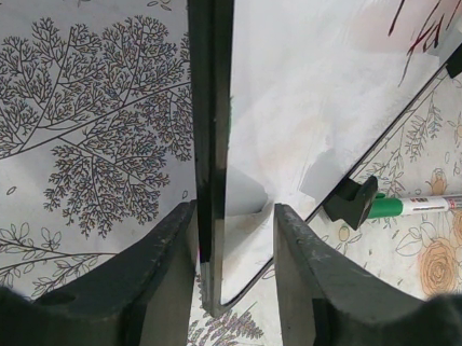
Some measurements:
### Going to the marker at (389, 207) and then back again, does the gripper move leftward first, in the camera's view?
No.

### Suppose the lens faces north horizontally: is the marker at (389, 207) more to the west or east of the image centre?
East.

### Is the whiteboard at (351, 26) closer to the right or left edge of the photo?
Right.

